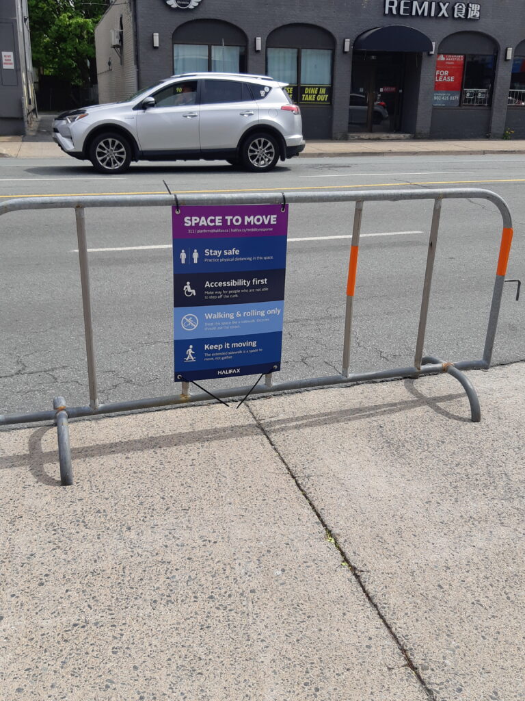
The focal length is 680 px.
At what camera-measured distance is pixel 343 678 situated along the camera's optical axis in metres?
2.31

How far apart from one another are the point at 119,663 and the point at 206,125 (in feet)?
45.2

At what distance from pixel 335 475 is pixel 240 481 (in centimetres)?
50

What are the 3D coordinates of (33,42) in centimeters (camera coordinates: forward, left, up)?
(4859, 1644, 2209)

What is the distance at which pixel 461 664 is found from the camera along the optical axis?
2381 millimetres

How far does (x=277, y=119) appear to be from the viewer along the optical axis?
49.5ft

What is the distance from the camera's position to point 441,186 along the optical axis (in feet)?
43.4

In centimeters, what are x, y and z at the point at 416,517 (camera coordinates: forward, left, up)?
(318, -72, -78)

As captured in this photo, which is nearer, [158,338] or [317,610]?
[317,610]

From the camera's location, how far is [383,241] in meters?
8.89

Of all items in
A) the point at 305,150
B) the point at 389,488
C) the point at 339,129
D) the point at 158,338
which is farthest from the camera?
the point at 339,129

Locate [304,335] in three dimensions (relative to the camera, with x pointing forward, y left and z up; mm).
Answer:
(5602, -348, 127)

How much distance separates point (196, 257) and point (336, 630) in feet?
6.41

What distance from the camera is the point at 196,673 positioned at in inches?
90.8

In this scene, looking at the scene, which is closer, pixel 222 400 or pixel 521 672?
pixel 521 672

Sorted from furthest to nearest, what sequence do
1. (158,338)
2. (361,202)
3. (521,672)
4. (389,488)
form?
1. (158,338)
2. (361,202)
3. (389,488)
4. (521,672)

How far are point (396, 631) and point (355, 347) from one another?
3052mm

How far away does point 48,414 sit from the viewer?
3.68 meters

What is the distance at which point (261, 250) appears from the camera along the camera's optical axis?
3705mm

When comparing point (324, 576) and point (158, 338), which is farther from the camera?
point (158, 338)

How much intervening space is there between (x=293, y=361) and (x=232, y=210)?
1.73 meters

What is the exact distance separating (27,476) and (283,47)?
76.7 feet

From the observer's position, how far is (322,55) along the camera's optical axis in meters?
24.2
